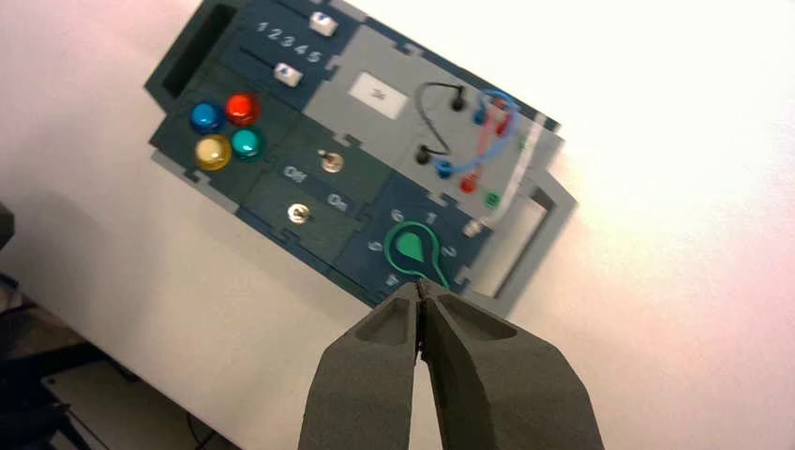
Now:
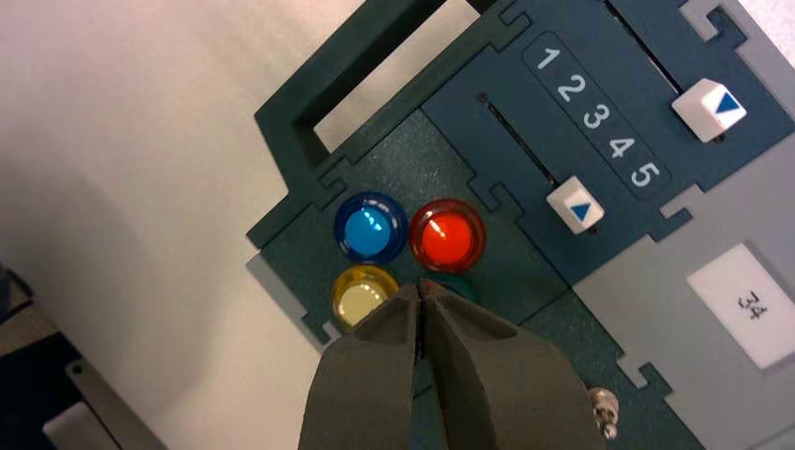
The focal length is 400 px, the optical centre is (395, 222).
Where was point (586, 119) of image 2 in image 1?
[285, 43]
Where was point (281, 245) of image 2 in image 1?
[166, 141]
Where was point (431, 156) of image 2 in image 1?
[226, 78]
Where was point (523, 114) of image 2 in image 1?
[259, 49]
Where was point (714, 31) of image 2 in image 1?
out of view
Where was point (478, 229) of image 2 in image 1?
[254, 101]
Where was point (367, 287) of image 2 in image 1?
[209, 140]
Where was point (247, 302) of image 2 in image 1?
[171, 234]
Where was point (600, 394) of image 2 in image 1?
[330, 154]
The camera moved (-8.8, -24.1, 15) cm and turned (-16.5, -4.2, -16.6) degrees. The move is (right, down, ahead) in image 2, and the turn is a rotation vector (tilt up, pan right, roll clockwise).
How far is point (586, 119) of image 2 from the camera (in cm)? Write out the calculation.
Same point in image 1: (285, 43)
Lens distortion: small
Corrected for the turn = (285, 43) rotated by (16.5, 4.2, 16.6) degrees = (381, -142)
Disparity in y = -142 - 119 = -261 px
Pixels from centre = -142 - 222 = -364 px
Depth = (focal length * move down - pixels from centre * move ahead) / disparity = (400 * (-24.1) - (-364) * 15) / (-261) = (-9640 - (-5460)) / (-261) = -4180 / (-261) = 16.0 cm
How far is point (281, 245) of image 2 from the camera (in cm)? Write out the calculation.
Same point in image 1: (166, 141)
Lens distortion: small
Corrected for the turn = (166, 141) rotated by (16.5, 4.2, 16.6) degrees = (229, -50)
Disparity in y = -50 - 245 = -295 px
Pixels from centre = -50 - 222 = -272 px
Depth = (focal length * move down - pixels from centre * move ahead) / disparity = (400 * (-24.1) - (-272) * 15) / (-295) = (-9640 - (-4080)) / (-295) = -5560 / (-295) = 18.8 cm
